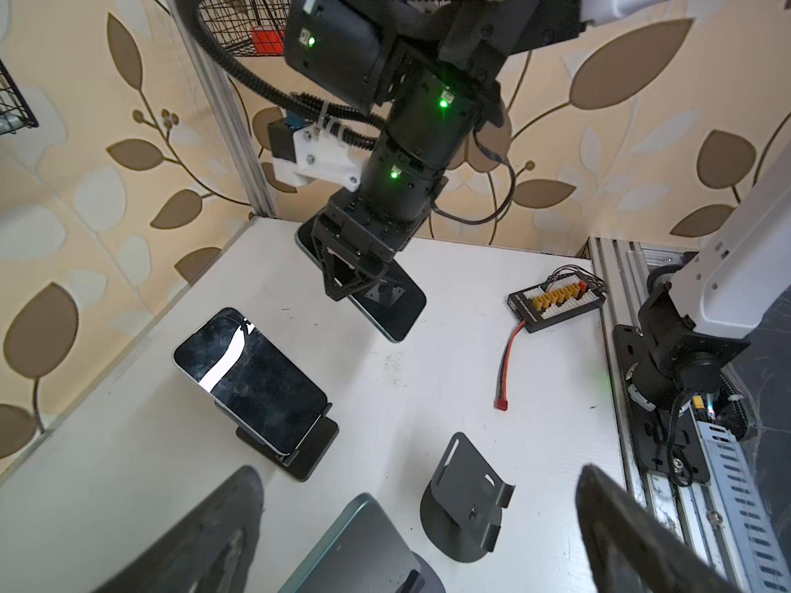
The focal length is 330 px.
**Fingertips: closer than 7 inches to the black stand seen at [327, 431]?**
no

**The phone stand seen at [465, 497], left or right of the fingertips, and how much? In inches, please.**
1.6 inches to the right

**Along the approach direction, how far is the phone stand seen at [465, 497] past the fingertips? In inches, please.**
4.8 inches

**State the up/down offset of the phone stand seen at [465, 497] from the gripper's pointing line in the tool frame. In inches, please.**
7.6 inches down

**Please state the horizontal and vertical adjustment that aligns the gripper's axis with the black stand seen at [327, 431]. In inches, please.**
4.5 inches to the left; 9.2 inches down

